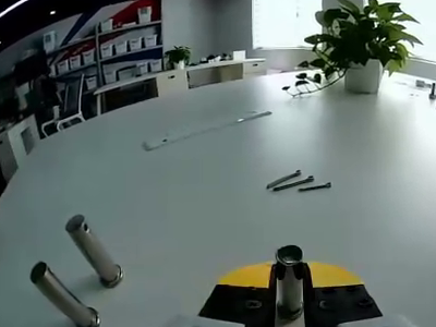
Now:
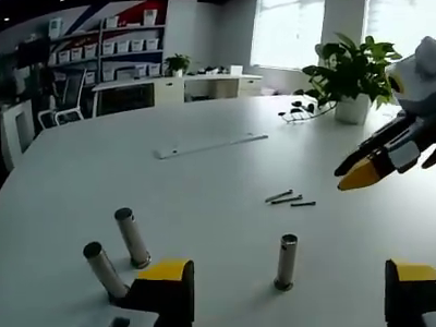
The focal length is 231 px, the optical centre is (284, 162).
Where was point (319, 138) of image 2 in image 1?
[330, 111]
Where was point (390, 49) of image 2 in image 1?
[397, 9]
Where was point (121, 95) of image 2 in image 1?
[125, 94]
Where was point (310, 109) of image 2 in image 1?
[316, 80]
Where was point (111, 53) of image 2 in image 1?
[110, 56]
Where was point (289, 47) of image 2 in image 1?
[290, 26]
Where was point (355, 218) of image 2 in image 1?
[383, 201]
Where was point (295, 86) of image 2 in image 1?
[299, 60]
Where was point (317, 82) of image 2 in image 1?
[322, 51]
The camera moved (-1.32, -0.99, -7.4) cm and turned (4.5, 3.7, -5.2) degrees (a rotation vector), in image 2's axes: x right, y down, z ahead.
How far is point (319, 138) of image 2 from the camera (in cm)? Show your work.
Match in image 1: (330, 111)
Lens distortion: small
Without the rotation = (330, 111) rotated by (-4.5, -3.7, 5.2) degrees = (318, 134)
Disparity in y = 134 − 138 = -4 px, too small to triangulate
Estimated depth ≈ 64.5 cm
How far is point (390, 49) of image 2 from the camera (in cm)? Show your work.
Match in image 1: (397, 9)
Lens distortion: too large to triangulate
Estimated depth ≈ 71.0 cm
